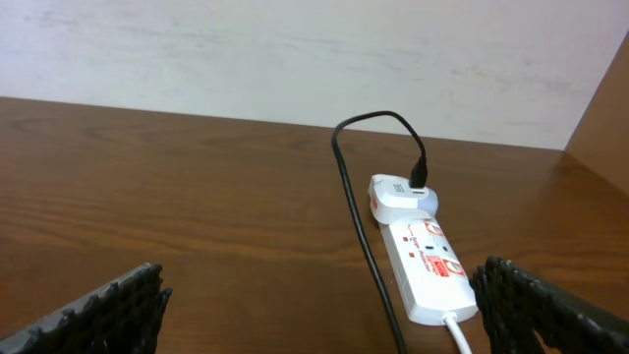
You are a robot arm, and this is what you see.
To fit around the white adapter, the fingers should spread 5.9 centimeters.
